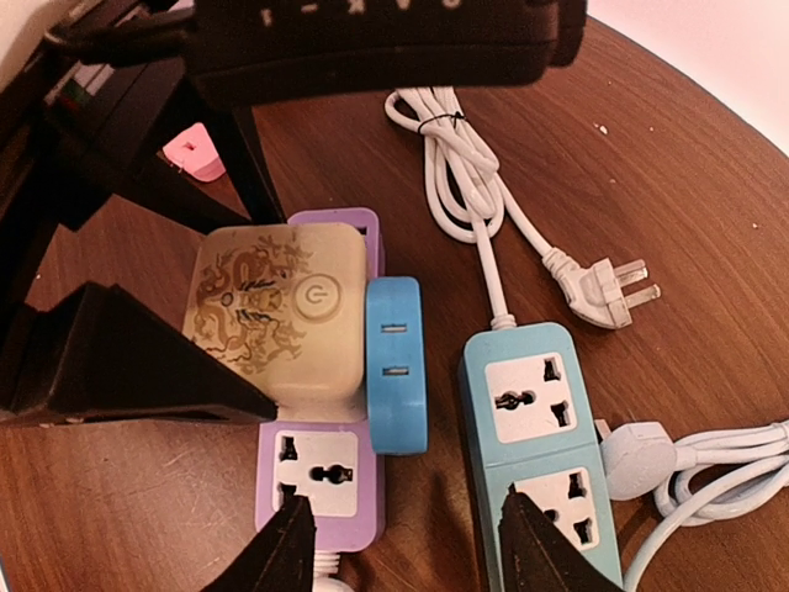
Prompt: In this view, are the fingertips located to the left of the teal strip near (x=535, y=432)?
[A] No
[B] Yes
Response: B

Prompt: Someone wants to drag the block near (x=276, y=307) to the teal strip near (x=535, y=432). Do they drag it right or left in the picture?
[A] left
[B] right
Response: B

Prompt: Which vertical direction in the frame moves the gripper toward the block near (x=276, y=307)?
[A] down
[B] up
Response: B

